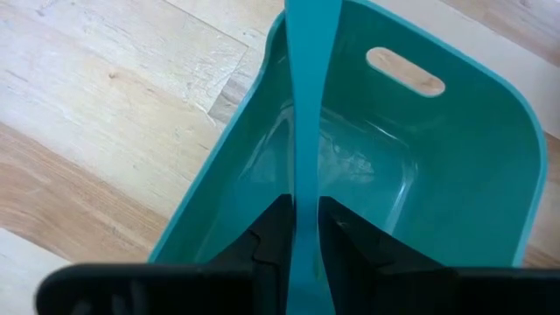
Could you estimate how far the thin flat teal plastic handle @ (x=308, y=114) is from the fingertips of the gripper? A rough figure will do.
Around 4 centimeters, I'd say.
